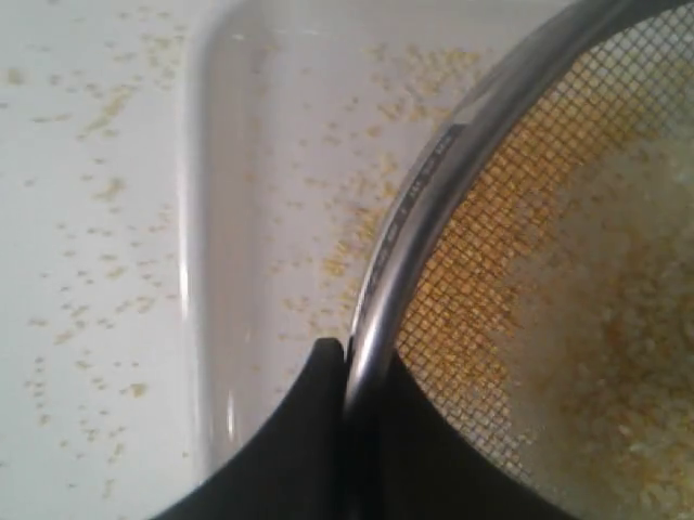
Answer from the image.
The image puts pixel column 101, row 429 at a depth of one hundred seventy-five millimetres.
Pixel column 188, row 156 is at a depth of one hundred sixty-two millimetres.
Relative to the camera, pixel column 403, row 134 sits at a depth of one hundred seventy-three millimetres.
